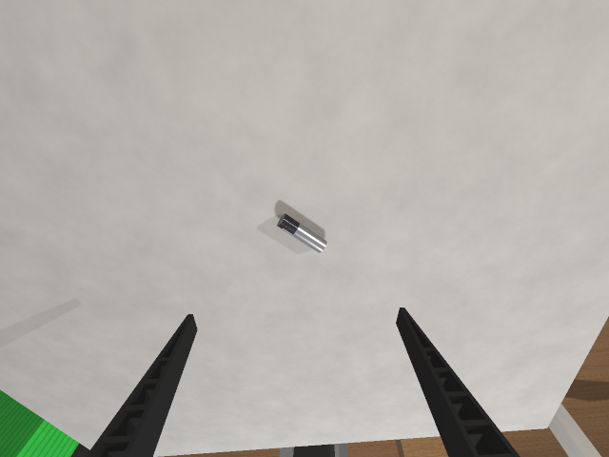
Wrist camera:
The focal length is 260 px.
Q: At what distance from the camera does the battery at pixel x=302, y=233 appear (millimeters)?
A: Around 320 millimeters.
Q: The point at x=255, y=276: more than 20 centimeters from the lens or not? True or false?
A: true
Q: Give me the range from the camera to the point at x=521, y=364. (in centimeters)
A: Roughly 48 centimeters from the viewpoint.
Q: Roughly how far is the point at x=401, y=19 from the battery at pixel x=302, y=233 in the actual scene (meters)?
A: My estimate is 0.23 meters.
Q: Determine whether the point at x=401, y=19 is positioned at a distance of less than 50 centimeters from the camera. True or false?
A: true
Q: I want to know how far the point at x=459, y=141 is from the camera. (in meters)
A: Estimated at 0.28 meters.
